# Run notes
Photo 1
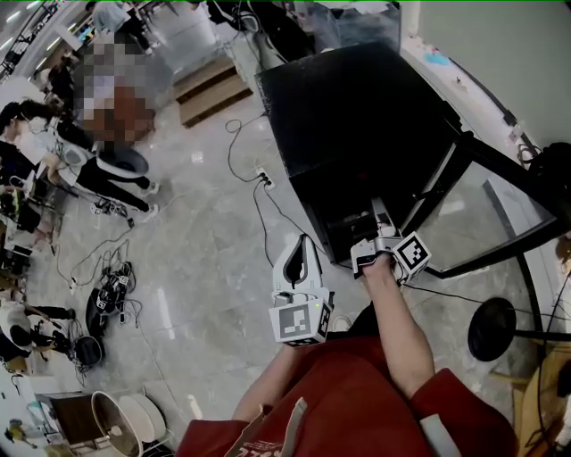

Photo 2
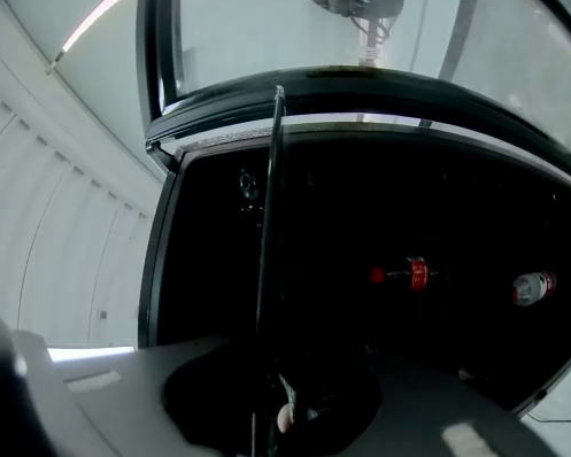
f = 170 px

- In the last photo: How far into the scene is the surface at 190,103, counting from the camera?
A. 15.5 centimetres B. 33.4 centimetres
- A
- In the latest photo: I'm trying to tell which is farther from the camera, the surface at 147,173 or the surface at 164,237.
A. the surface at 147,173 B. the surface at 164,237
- A
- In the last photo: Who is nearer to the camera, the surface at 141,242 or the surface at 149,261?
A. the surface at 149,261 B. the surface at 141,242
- A
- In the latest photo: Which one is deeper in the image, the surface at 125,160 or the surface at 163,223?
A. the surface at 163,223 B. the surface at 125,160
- B
